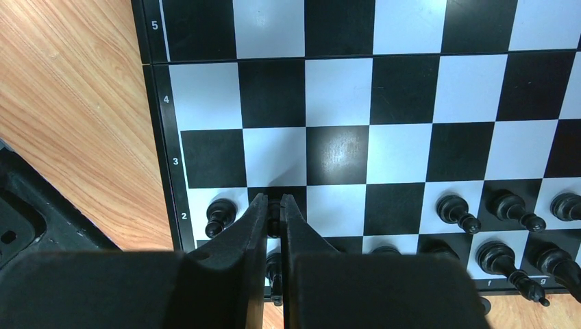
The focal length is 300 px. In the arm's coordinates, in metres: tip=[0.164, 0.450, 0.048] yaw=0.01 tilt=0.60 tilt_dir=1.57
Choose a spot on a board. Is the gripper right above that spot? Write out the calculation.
Board: at (403, 147)
Going straight down, the gripper lands at: (276, 194)
Error right in the picture ≈ 0.065 m
Error up in the picture ≈ 0.025 m
Picture right, in the arm's axes = (cos(yaw), sin(yaw)) = (cos(0.01), sin(0.01)) = (1.000, 0.010)
Picture up, in the arm's axes = (-sin(yaw), cos(yaw)) = (-0.010, 1.000)
Move = error right × picture right + error up × picture up = 0.065 × (1.000, 0.010) + 0.025 × (-0.010, 1.000) = (0.065, 0.026) m
Goal = tip + move = (0.164, 0.450) + (0.065, 0.026) = (0.229, 0.476) m
Distance to move = √(0.065² + 0.026²) = 0.070 m
Lined up (within 0.02 m)? 0.070 ≥ 0.02, so no
